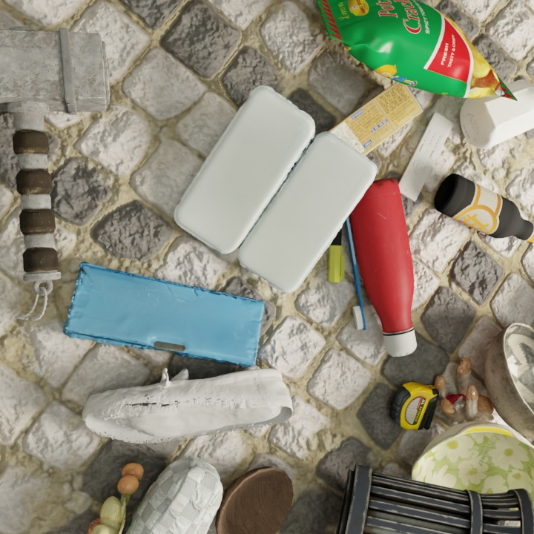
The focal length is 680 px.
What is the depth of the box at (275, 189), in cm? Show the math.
Edges: (308, 113), (216, 251)
Physical span across the line of sight ≈ 20.6 cm
Span in pixels = √((308 − 216)² + (251 − 113)²) = 166 px
Distance = focal length × physical span ÷ span in pixels = 680 × 20.6 ÷ 166 = 84.4 cm
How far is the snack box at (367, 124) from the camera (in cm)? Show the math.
Edges: (342, 141), (412, 92)
Physical span across the line of sight ≈ 11.3 cm
Span in pixels = √((412 − 342)² + (141 − 92)²) = 85 px
Distance = focal length × physical span ÷ span in pixels = 680 × 11.3 ÷ 85 = 90.4 cm
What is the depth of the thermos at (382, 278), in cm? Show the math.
Edges: (373, 182), (403, 356)
Physical span across the line of sight ≈ 24.0 cm
Span in pixels = √((403 − 373)² + (356 − 182)²) = 177 px
Distance = focal length × physical span ÷ span in pixels = 680 × 24.0 ÷ 177 = 92.2 cm
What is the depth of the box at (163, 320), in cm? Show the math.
Edges: (72, 299), (259, 339)
Physical span across the line of sight ≈ 23.5 cm
Span in pixels = √((259 − 72)² + (339 − 299)²) = 191 px
Distance = focal length × physical span ÷ span in pixels = 680 × 23.5 ÷ 191 = 83.7 cm
